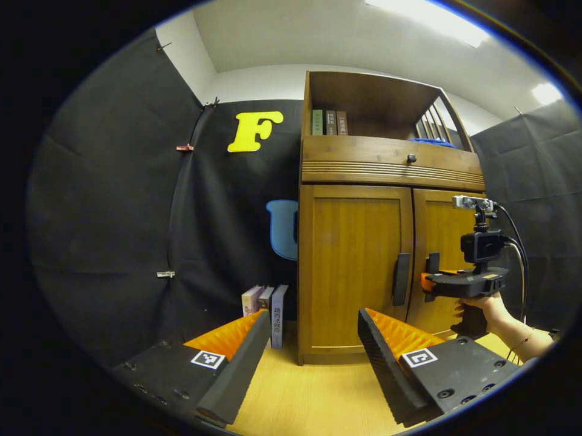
Estimate the distance from the camera to the surface at x=174, y=311.
Answer:
Relative to the camera, the surface at x=174, y=311 sits at a depth of 73.5 centimeters.
Estimate the distance from the camera to the surface at x=292, y=86.
Answer:
Relative to the camera, the surface at x=292, y=86 sits at a depth of 105.2 centimeters.
Estimate the distance from the camera to the surface at x=365, y=267.
Answer:
Relative to the camera, the surface at x=365, y=267 sits at a depth of 42.8 centimeters.
Estimate the distance from the camera to the surface at x=204, y=153.
Answer:
Relative to the camera, the surface at x=204, y=153 sits at a depth of 92.6 centimeters.
